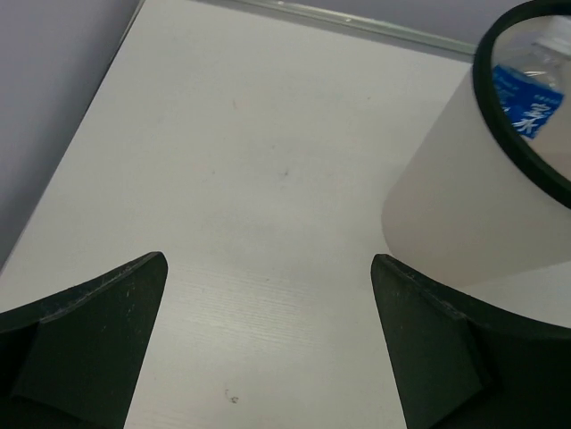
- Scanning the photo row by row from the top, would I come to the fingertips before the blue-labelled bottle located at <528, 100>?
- no
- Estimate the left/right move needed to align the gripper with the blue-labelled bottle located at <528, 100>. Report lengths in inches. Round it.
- 8in to the right
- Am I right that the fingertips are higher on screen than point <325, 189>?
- no
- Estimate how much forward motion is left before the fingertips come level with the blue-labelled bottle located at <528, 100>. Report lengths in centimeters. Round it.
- 17cm
